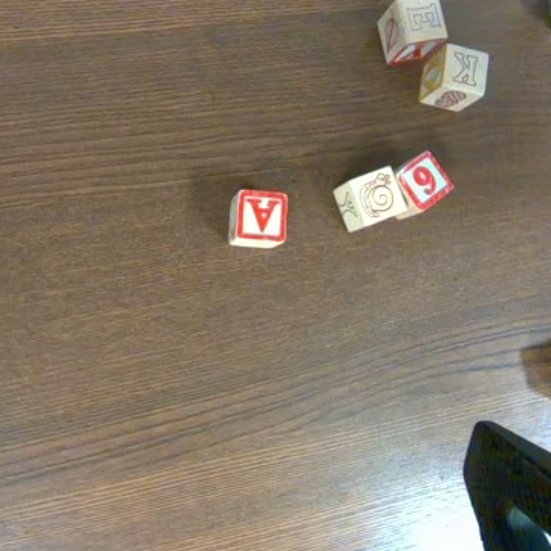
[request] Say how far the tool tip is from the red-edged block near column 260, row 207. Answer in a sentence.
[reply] That's about 214mm.
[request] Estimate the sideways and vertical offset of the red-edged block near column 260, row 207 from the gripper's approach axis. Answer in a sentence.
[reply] Go 21mm right and 21mm down.
